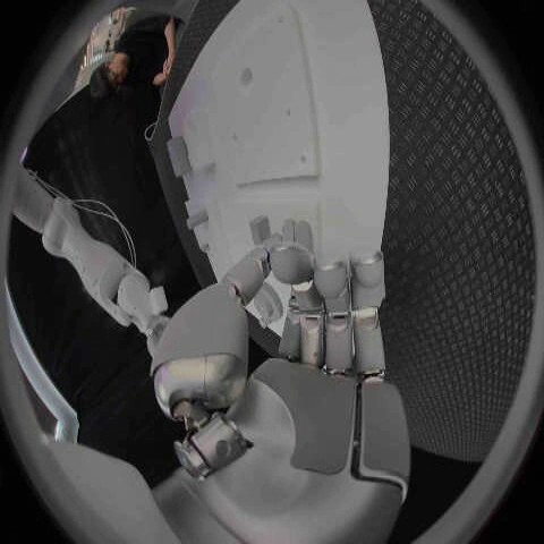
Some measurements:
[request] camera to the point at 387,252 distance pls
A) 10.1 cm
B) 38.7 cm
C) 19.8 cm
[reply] A
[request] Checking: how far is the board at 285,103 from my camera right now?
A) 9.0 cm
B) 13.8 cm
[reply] A
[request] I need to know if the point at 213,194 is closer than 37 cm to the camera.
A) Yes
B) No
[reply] A
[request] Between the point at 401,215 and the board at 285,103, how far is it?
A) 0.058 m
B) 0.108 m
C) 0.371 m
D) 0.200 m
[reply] B
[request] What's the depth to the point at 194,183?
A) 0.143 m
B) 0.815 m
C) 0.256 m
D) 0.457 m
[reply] C
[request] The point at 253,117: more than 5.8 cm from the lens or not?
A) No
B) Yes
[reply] B
